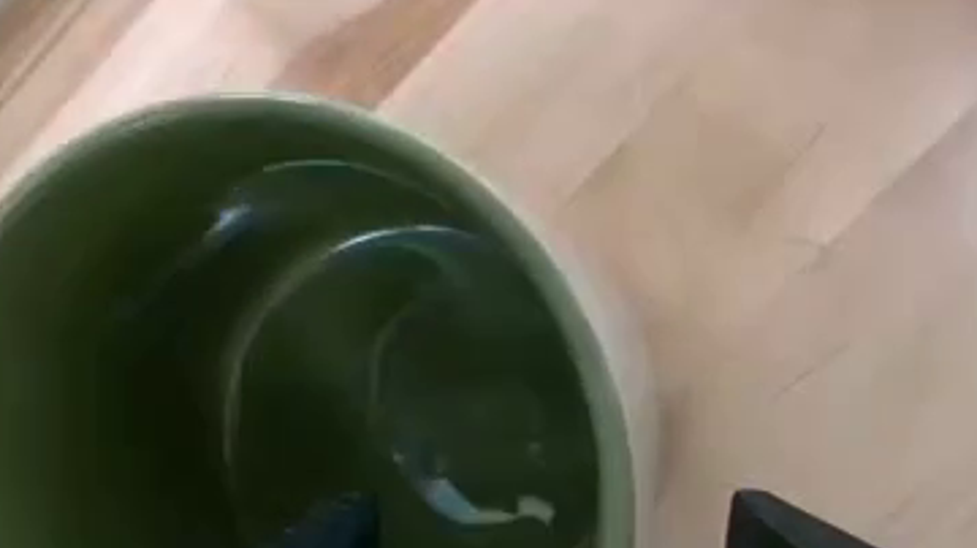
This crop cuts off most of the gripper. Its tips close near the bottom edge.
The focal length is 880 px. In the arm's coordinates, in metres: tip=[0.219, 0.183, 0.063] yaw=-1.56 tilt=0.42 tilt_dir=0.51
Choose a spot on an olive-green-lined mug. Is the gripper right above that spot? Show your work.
Olive-green-lined mug: pixel (291, 400)
Going straight down, the gripper lands at: (607, 482)
Error right in the image ≈ -0.061 m
Error up in the image ≈ 0.017 m
Image right, in the arm's axes = (cos(yaw), sin(yaw)) = (cos(-1.56), sin(-1.56)) = (0.011, -1.000)
Image up, in the arm's axes = (-sin(yaw), cos(yaw)) = (1.000, 0.011)
Move = error right × image right + error up × image up = -0.061 × (0.011, -1.000) + 0.017 × (1.000, 0.011) = (0.016, 0.061) m
Goal = tip + move = (0.219, 0.183) + (0.016, 0.061) = (0.235, 0.244) m
Length of the move = √(0.016² + 0.061²) = 0.063 m
Lined up (within 0.02 m)? 0.063 ≥ 0.02, so no
